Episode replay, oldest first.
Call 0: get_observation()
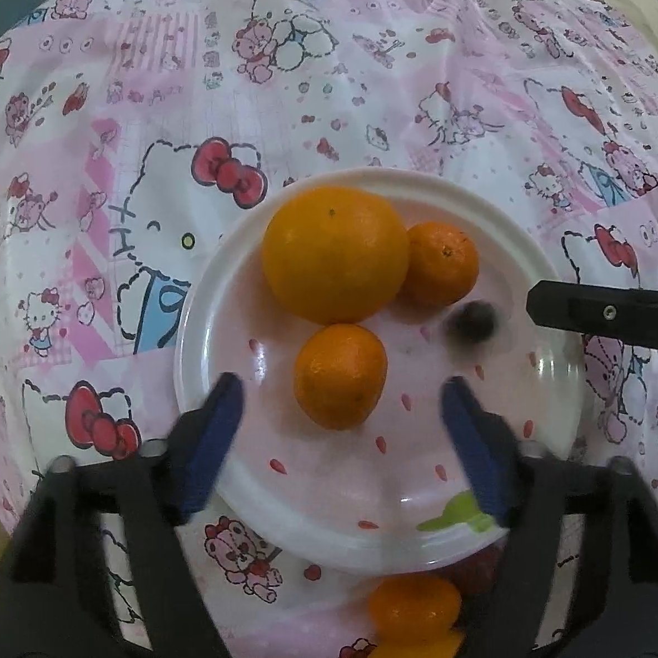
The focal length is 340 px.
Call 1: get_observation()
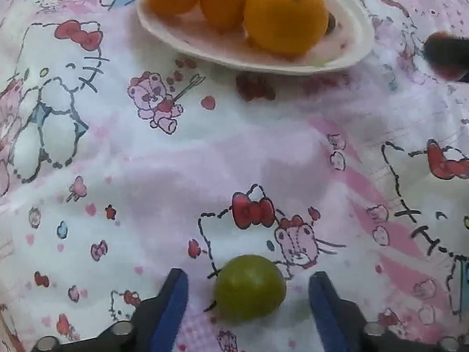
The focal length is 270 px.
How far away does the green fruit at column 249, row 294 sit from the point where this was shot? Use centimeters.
10.8
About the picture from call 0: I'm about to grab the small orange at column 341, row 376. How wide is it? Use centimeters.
3.7
